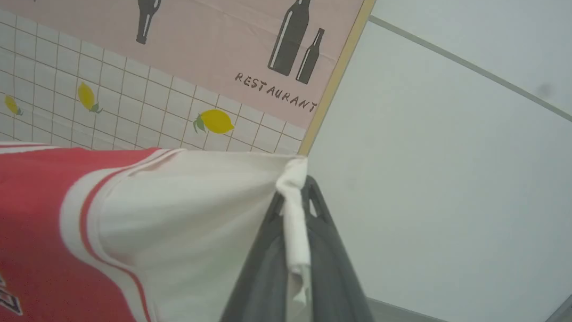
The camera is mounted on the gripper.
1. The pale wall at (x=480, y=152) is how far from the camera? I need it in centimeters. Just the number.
71.8
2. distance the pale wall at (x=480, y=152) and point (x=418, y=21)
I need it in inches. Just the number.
15.9
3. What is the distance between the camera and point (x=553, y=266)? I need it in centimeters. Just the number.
86.1
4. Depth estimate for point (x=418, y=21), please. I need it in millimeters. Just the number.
587
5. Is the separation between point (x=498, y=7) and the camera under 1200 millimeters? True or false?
True.
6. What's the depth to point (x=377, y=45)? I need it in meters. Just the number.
0.617
